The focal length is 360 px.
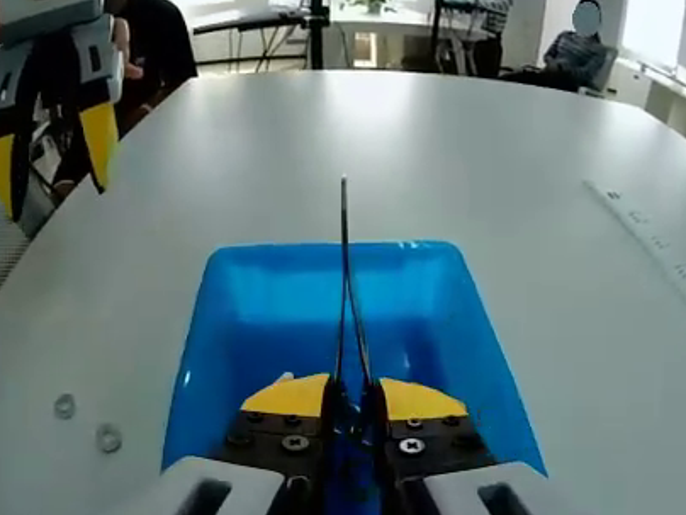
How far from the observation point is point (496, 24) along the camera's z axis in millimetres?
1841

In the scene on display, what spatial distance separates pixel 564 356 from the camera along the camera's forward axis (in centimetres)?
17.9

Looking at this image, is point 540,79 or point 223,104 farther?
point 540,79

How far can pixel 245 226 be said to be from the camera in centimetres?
26.8

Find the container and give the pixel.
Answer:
(255, 313)

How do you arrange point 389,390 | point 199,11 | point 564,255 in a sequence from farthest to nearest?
point 199,11
point 564,255
point 389,390

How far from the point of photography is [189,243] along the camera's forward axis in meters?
0.252

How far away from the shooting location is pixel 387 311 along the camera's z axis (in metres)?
0.195

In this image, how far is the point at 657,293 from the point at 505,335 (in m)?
0.160

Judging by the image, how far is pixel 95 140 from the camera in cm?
15.7

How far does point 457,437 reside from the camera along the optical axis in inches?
3.00

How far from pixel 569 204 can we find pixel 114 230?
0.420m

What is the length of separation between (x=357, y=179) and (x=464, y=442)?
276 millimetres

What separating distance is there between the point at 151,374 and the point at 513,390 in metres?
0.174

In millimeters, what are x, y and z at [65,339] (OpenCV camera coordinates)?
(-178, 58, 176)

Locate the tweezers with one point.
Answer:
[345,260]

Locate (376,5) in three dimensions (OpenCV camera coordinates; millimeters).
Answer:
(268, -2133, 2515)

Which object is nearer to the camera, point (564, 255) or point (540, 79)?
point (564, 255)

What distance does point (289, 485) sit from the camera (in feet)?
0.197
